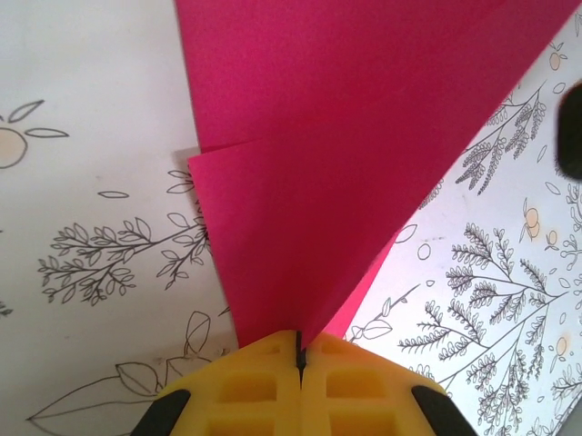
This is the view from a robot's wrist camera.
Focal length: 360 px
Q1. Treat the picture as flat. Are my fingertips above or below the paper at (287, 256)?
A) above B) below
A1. B) below

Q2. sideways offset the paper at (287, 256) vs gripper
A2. left 0.4 cm

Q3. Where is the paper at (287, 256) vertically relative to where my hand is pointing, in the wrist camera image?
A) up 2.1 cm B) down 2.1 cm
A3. A) up 2.1 cm

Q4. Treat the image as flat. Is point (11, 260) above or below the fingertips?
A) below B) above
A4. B) above

